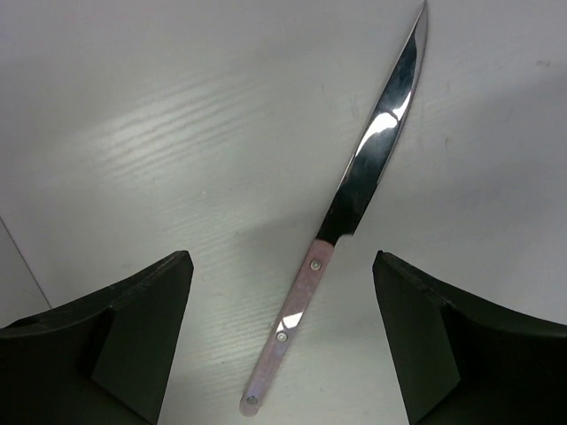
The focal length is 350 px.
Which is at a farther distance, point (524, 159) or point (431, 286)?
point (524, 159)

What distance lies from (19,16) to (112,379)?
18.8 centimetres

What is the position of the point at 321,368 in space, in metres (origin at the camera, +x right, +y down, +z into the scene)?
(0.023, 0.091, 0.200)

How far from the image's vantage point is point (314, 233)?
183 millimetres

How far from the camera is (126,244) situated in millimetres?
194

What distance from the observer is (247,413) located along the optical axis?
21.0 centimetres

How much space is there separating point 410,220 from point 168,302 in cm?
12.3

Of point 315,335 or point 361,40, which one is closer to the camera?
point 361,40

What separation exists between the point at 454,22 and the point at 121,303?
0.18 meters

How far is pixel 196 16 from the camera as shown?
0.17 m

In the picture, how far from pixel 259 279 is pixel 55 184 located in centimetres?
12.3

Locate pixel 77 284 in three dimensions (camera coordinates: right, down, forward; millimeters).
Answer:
(-118, 43, 201)

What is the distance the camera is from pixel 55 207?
193mm

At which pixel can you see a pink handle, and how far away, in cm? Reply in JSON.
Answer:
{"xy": [294, 321], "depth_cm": 19.5}

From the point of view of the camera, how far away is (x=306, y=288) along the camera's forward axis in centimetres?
19.0

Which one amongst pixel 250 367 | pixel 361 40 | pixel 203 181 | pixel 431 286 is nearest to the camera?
pixel 431 286

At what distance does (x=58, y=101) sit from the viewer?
7.09 inches

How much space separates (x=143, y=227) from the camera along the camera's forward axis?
19.1 centimetres
